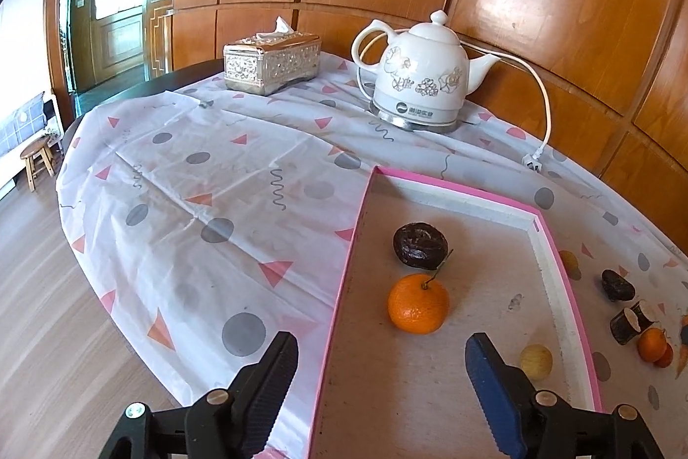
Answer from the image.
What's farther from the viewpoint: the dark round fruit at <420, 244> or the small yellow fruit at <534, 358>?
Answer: dark round fruit
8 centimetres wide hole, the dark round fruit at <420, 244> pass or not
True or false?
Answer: True.
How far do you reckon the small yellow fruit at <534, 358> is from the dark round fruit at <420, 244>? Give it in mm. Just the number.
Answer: 122
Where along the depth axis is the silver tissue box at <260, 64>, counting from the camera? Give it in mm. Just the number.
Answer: 412
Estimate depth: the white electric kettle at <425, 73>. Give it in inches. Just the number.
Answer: 14.9
